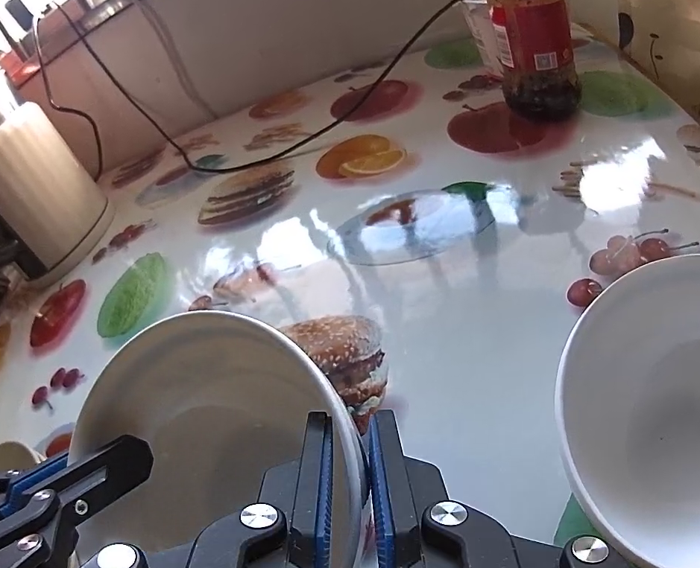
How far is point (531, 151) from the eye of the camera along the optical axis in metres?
0.297

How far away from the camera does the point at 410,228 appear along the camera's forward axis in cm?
28.6

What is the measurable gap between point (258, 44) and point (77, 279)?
1.129ft

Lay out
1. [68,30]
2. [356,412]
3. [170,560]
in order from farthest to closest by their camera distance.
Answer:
[68,30] > [356,412] > [170,560]

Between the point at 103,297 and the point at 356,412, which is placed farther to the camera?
the point at 103,297

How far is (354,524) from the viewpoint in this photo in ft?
0.326

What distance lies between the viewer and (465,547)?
0.216 ft

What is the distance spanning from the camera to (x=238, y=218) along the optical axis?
368 mm

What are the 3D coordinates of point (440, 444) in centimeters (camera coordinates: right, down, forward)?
(3.9, 6.9, 18.7)

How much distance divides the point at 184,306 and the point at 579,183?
0.924 feet

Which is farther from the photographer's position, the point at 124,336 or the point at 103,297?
the point at 103,297

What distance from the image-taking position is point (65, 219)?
41.9 centimetres

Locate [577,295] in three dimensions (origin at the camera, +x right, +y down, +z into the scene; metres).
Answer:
(0.114, 0.005, 0.210)

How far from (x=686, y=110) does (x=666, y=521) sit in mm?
313

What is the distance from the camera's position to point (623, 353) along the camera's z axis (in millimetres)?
136

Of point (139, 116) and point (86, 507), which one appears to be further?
point (139, 116)

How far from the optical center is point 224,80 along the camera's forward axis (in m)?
0.531

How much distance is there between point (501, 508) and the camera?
0.158 meters

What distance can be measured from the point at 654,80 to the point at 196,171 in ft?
1.546

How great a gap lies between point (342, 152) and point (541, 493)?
309 millimetres

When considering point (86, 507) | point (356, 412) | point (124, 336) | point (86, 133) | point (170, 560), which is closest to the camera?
point (170, 560)

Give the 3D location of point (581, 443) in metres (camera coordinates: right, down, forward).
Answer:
(0.070, 0.047, 0.119)

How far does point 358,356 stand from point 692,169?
0.813 feet
